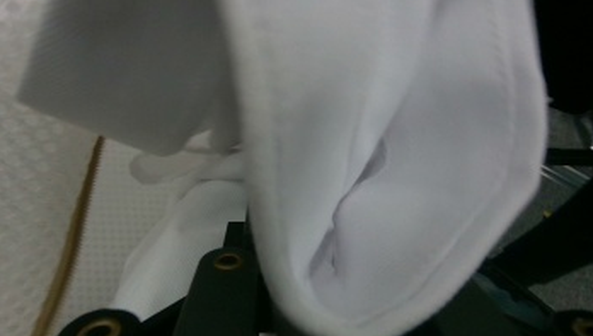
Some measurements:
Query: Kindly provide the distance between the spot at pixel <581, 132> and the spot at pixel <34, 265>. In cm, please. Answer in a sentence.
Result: As the crow flies, the spot at pixel <581, 132> to the spot at pixel <34, 265> is 165.7 cm.
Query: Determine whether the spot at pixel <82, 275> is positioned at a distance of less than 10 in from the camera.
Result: yes
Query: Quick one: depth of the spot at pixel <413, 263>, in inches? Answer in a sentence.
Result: The z-distance from the camera to the spot at pixel <413, 263> is 2.7 in.
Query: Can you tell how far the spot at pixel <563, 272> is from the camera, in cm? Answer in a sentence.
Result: In camera coordinates, the spot at pixel <563, 272> has a depth of 44.9 cm.
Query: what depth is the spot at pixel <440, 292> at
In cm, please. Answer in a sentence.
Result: Relative to the camera, the spot at pixel <440, 292> sits at a depth of 6.4 cm.
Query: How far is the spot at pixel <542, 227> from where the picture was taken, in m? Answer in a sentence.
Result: The spot at pixel <542, 227> appears at a camera distance of 0.441 m.
